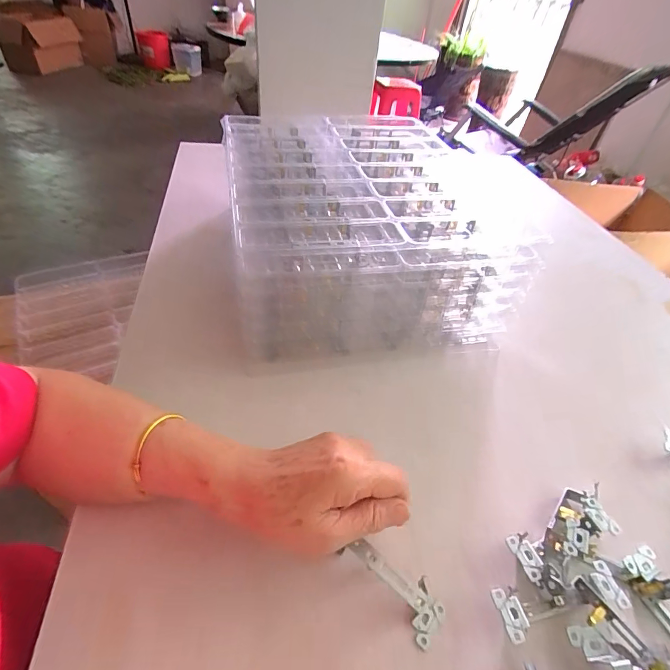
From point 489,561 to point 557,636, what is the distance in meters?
0.063

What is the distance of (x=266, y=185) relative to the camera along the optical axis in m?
0.485

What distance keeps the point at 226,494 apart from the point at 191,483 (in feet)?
0.103

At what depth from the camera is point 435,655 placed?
0.915ft

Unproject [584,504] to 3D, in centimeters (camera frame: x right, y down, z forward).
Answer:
(23.1, 15.7, 35.5)

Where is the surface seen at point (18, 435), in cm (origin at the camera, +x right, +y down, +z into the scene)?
(-24.0, 7.6, 28.9)

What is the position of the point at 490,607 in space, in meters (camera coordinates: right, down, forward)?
(0.123, 0.216, 0.303)

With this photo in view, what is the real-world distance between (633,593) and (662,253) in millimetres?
1948

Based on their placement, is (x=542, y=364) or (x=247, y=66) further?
(x=247, y=66)

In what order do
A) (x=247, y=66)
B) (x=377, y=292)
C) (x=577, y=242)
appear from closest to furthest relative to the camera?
(x=377, y=292) → (x=577, y=242) → (x=247, y=66)

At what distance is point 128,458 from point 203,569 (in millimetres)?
105

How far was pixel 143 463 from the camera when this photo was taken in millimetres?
295

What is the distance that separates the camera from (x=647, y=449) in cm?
43.1

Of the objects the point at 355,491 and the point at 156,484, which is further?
the point at 156,484

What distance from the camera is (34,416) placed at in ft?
1.009

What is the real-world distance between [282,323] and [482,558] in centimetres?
30.1

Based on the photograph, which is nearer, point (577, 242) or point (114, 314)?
point (577, 242)

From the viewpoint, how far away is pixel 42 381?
1.081 ft

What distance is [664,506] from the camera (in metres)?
0.383

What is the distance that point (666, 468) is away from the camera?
412 mm

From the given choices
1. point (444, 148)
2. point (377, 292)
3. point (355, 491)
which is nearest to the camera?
point (355, 491)

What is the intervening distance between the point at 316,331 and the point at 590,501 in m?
0.321

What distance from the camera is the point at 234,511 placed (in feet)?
0.899
